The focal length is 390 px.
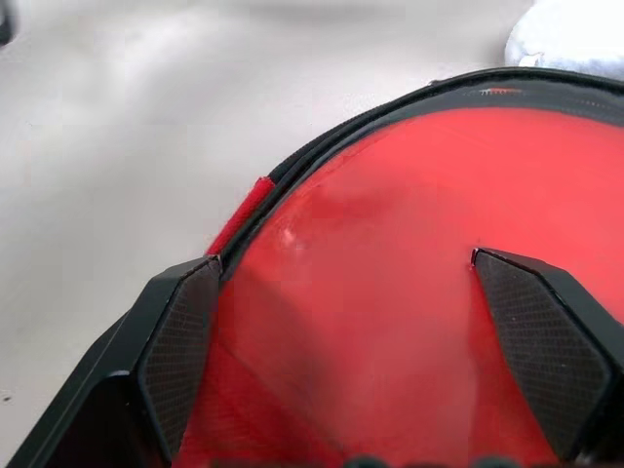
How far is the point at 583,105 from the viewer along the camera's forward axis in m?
0.132

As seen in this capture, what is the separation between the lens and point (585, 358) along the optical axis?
61 mm

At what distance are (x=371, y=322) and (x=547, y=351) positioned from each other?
3.7 cm

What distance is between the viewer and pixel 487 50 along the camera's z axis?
17.0cm

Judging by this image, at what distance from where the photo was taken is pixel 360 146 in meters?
0.118

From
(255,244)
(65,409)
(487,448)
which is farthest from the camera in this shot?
(255,244)

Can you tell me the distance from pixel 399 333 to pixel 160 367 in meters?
0.056

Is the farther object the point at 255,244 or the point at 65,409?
the point at 255,244

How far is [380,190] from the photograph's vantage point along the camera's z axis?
11.2 centimetres

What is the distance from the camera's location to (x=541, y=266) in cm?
7.9

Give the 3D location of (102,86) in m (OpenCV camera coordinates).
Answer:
(-0.091, -0.066, 0.169)

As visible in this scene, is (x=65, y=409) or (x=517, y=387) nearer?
(x=65, y=409)

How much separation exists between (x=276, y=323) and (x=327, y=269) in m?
0.019

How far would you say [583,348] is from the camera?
2.42 inches

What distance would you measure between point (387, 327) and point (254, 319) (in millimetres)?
33

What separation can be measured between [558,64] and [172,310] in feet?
0.556

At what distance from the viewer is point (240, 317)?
0.312 ft

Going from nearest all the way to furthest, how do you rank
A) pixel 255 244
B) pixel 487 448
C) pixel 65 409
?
1. pixel 65 409
2. pixel 487 448
3. pixel 255 244

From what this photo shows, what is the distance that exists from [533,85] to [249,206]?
10.7 cm

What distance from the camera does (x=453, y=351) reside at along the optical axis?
9.1cm

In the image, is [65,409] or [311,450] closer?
[65,409]

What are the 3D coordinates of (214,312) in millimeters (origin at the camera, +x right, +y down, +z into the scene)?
(-22, 19, 93)

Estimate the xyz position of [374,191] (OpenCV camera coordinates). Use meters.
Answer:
(0.019, -0.013, 0.111)
